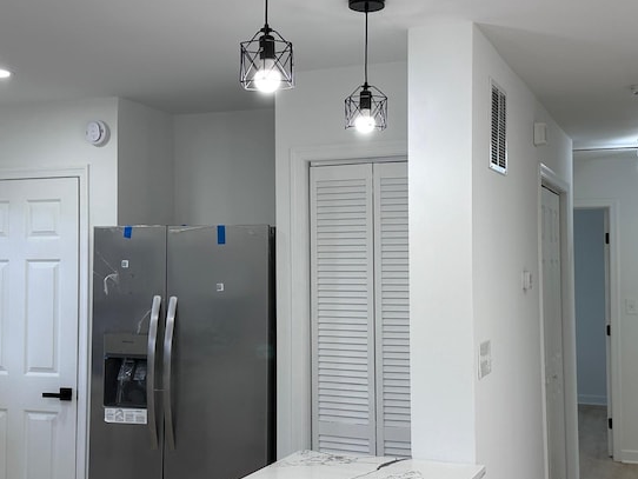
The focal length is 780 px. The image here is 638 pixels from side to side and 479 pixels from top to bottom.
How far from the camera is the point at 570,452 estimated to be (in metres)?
5.12

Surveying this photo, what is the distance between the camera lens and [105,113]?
418 centimetres

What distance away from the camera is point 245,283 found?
369cm

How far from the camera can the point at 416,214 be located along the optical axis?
112 inches

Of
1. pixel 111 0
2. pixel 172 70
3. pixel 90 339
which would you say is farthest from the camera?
pixel 90 339

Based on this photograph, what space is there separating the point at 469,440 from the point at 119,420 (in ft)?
6.03

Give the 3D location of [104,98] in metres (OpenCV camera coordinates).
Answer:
(-1.14, -0.75, 4.16)

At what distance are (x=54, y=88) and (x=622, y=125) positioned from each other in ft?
11.1

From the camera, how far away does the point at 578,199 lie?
659cm

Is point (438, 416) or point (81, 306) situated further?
point (81, 306)

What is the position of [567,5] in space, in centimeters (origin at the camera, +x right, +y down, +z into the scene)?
(82, -77, 259)

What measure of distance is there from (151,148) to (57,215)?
65 cm

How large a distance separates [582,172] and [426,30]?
4203 mm

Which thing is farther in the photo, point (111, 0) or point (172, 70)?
point (172, 70)

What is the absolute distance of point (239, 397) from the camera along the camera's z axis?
3662 mm

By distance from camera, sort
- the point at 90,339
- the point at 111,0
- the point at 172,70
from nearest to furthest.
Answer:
the point at 111,0 → the point at 172,70 → the point at 90,339

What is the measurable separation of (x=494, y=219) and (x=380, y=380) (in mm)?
946

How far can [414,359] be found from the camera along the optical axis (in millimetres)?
2844

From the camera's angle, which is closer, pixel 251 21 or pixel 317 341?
pixel 251 21

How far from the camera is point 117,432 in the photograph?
3.82 meters

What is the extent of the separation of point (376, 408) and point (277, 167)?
122cm

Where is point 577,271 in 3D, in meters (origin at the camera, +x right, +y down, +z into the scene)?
(2.95, 0.36, 8.92)

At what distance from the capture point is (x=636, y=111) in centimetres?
446
